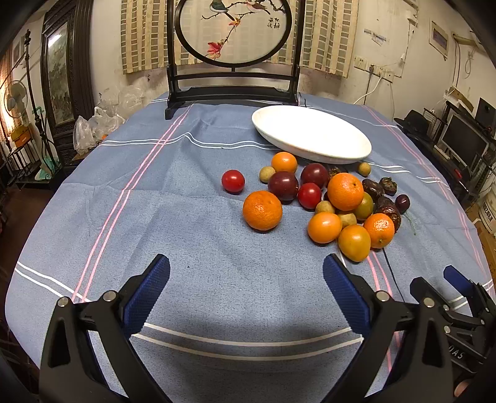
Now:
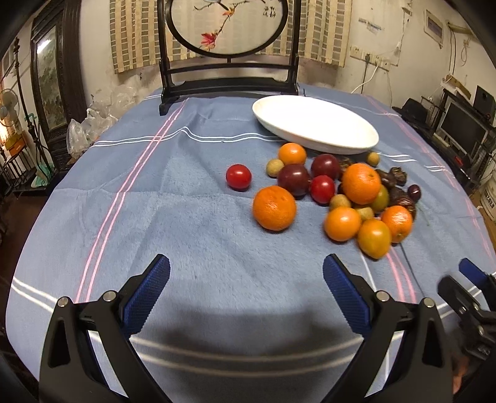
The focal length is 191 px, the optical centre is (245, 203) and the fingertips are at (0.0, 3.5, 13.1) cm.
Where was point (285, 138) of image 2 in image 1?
[280, 147]
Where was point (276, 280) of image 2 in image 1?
[259, 274]
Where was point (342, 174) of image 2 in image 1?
[328, 182]
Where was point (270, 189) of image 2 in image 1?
[259, 193]
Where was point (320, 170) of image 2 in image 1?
[308, 178]
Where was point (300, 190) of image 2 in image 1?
[289, 196]
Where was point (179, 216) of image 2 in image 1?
[177, 214]
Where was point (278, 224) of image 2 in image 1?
[264, 225]
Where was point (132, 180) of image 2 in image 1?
[137, 179]
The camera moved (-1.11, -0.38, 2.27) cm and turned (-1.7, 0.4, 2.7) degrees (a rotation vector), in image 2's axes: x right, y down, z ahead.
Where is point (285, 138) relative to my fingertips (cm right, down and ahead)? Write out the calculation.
Match in image 1: (280, 147)
Lens distortion: small
With the camera's turn undone = (280, 147) rotated by (1.7, -0.4, -2.7) degrees = (276, 139)
Disparity in x = 276 - 285 = -9 px, too small to triangulate
Depth by eye ≈ 27.5 cm
Right of the camera ≈ 6.1 cm
Down from the camera ≈ -10.0 cm
From the fingertips = (right, down, depth) - fingertips = (6.1, -10.0, 27.5) - (0.0, 3.5, 13.1) = (6.1, -13.5, 14.4) cm
Between the fingers? no
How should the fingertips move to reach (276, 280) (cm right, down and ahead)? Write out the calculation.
Match in image 1: (259, 274)
Lens distortion: too large to triangulate
Depth by eye ≈ 15.2 cm
Right of the camera ≈ 2.7 cm
Down from the camera ≈ 6.5 cm
From the fingertips = (right, down, depth) - fingertips = (2.7, 6.5, 15.2) - (0.0, 3.5, 13.1) = (2.7, 3.0, 2.1) cm
Between the fingers? no
